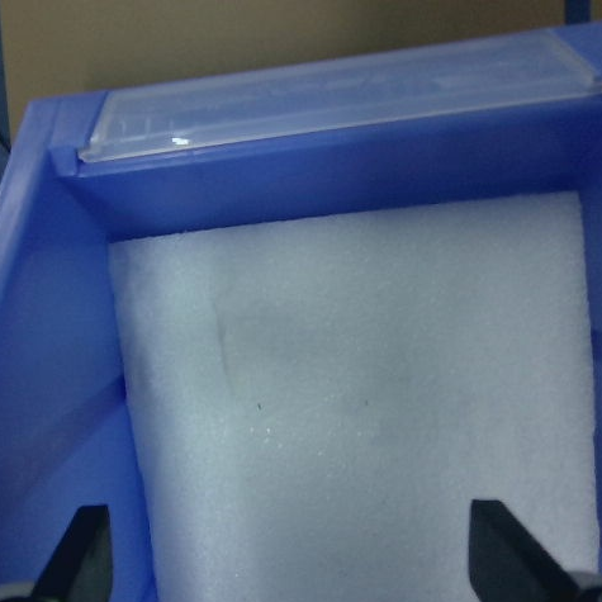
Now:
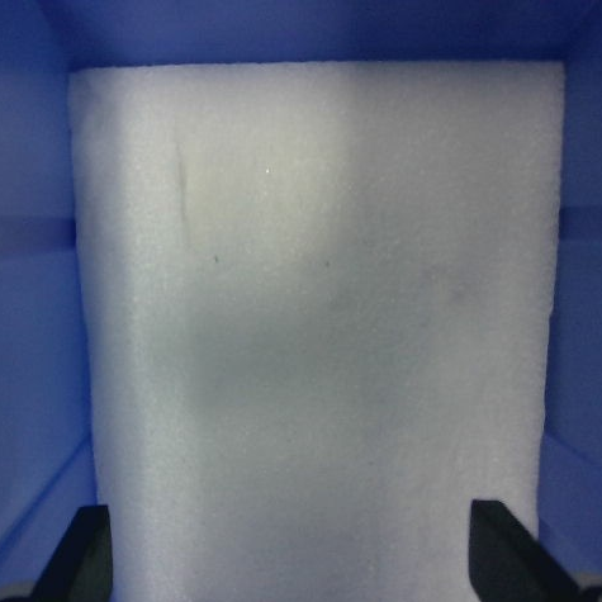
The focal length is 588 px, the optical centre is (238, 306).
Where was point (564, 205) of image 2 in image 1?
[594, 328]
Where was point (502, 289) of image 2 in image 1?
[542, 413]
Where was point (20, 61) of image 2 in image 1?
[67, 265]
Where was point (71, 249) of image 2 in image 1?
[122, 403]
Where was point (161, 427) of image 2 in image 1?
[221, 569]
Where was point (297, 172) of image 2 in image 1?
[328, 318]
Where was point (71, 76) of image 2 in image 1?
[110, 247]
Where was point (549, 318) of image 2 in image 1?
[592, 437]
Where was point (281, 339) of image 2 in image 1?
[329, 476]
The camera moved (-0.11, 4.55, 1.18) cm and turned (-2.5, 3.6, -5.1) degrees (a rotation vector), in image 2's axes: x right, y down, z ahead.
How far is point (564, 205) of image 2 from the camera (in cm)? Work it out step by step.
Same point in image 1: (594, 328)
Lens distortion: small
Without the rotation = (594, 328) rotated by (2.5, -3.6, 5.1) degrees = (543, 331)
Shift in y = 331 − 205 = 126 px
Pixels from centre = 331 − 306 = 25 px
Depth = (focal length × move down − pixels from centre × move ahead) / shift = (588 × 4.55 − 25 × 1.18) / 126 = (2675.4 − 29.5) / 126 = 2645.9 / 126 = 21.0 cm
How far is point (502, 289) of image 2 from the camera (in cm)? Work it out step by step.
Same point in image 1: (542, 413)
Lens distortion: small
Without the rotation = (542, 413) rotated by (2.5, -3.6, 5.1) degrees = (485, 408)
Shift in y = 408 − 289 = 119 px
Pixels from centre = 408 − 306 = 102 px
Depth = (focal length × move down − pixels from centre × move ahead) / shift = (588 × 4.55 − 102 × 1.18) / 119 = (2675.4 − 120.36) / 119 = 2555.04 / 119 = 21.5 cm
